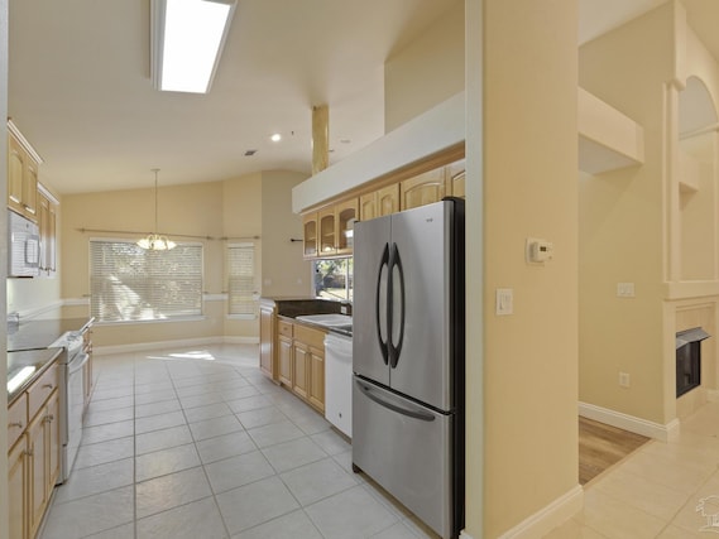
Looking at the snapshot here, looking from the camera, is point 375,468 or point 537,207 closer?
point 537,207

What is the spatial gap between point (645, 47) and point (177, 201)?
690 centimetres

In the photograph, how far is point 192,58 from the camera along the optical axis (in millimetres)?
2744

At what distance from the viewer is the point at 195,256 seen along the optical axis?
7.28m

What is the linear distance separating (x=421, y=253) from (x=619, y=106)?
8.97 ft

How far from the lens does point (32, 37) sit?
7.42ft

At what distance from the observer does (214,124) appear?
13.7ft

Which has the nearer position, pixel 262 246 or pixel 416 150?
pixel 416 150

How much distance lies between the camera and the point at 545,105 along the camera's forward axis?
2.06 meters

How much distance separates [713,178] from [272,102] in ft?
15.0

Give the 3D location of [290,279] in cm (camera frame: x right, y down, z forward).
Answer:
(-132, 19, 728)

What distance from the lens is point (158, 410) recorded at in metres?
3.82

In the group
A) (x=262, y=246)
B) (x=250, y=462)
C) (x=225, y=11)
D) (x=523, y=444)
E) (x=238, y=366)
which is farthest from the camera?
(x=262, y=246)

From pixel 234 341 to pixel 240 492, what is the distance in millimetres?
5295

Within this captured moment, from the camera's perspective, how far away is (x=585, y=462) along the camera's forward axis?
2755mm

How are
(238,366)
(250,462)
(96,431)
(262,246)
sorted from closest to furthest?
(250,462) < (96,431) < (238,366) < (262,246)

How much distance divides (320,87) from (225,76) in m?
0.86

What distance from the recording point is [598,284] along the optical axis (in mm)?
3520

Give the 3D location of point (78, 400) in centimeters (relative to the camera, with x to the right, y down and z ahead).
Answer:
(-211, 99, 291)

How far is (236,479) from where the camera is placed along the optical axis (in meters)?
2.54

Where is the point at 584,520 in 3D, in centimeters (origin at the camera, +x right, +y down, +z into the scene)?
(125, 140, 213)

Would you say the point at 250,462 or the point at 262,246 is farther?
the point at 262,246

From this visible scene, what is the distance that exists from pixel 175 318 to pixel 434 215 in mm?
6436
